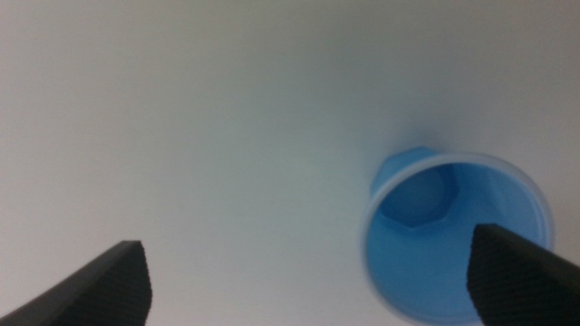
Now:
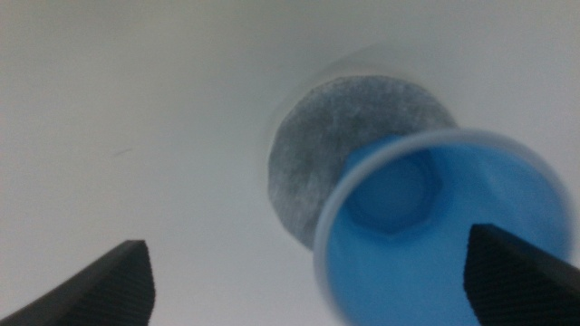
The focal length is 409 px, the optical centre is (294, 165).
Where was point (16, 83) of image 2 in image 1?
out of view
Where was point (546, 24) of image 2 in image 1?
out of view
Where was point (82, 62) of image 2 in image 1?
out of view
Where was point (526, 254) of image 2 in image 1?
on the gripper
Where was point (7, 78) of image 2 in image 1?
out of view
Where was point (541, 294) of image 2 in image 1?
on the gripper
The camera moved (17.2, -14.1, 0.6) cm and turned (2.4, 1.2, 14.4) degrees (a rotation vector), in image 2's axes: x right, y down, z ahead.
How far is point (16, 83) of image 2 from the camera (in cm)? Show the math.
In image 1: out of view, so can't triangulate
Estimated depth ≈ 17.7 cm
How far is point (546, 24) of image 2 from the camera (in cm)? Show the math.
In image 1: out of view, so can't triangulate
Estimated depth ≈ 16.9 cm
